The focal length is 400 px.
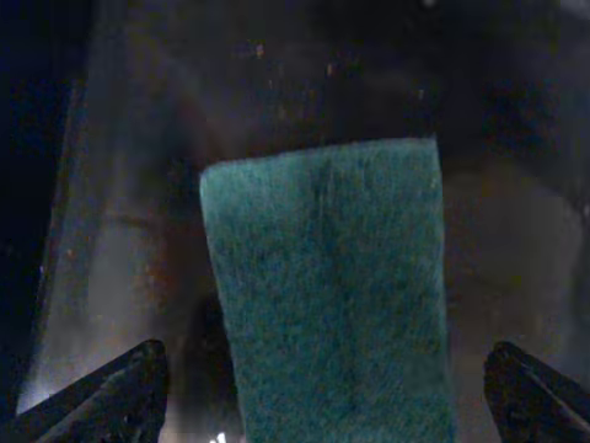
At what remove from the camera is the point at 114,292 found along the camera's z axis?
124 mm

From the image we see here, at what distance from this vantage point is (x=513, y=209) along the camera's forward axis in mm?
117

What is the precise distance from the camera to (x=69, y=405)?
0.07 metres

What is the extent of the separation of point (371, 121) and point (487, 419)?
0.319ft

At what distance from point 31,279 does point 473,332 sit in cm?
13.2

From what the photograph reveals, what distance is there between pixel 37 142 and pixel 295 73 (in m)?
0.08

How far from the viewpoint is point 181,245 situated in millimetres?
123

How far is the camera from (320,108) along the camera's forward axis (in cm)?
12.2

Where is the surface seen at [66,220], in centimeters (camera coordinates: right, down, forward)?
(-6.8, 0.0, 12.6)

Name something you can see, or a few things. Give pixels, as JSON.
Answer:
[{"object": "green sponge", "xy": [325, 283]}]

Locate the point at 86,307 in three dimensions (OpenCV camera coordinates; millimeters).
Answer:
(-62, 26, 125)

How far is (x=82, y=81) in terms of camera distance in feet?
0.41

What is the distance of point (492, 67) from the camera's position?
0.390ft

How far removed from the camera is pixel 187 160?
0.407ft
